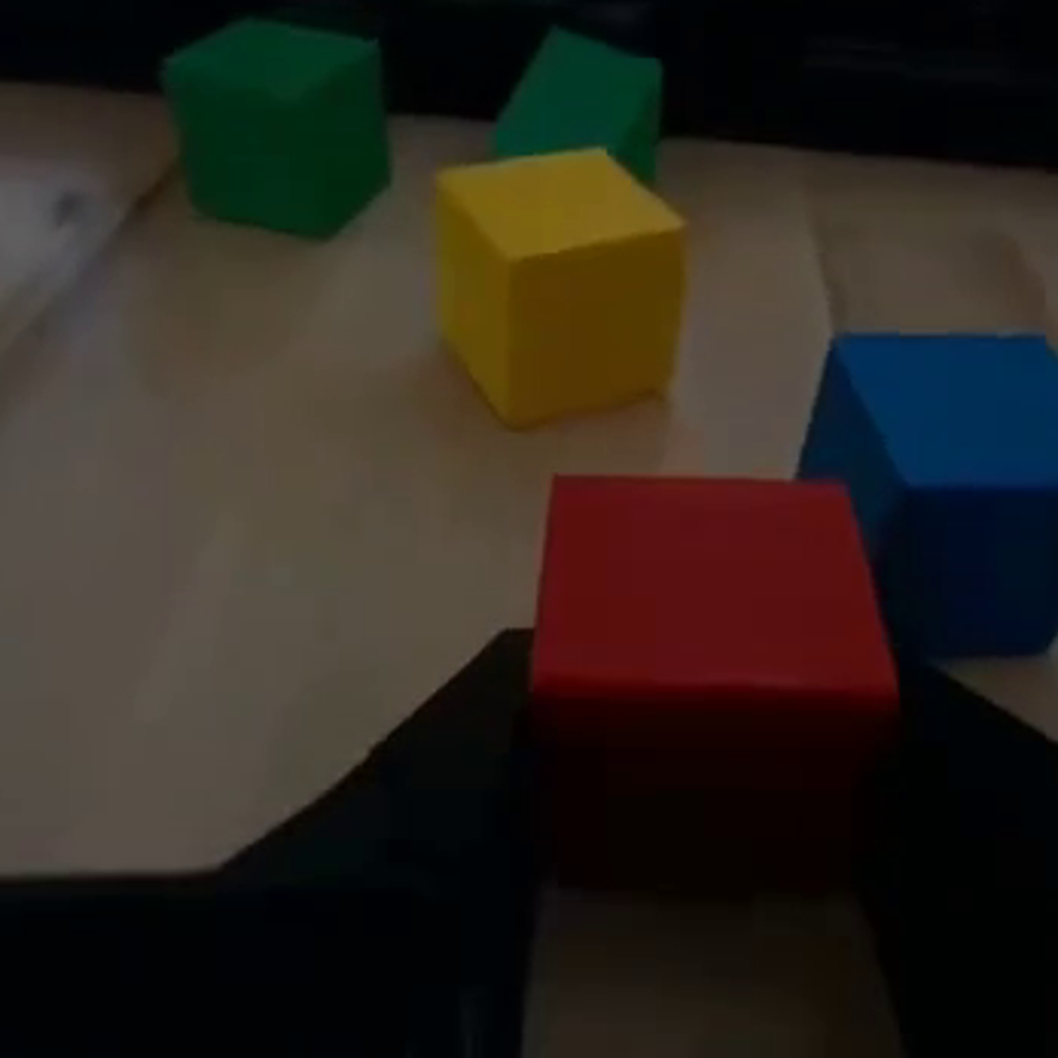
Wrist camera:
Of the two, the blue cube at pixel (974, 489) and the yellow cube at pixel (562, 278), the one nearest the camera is the blue cube.
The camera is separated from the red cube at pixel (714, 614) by 3 in.
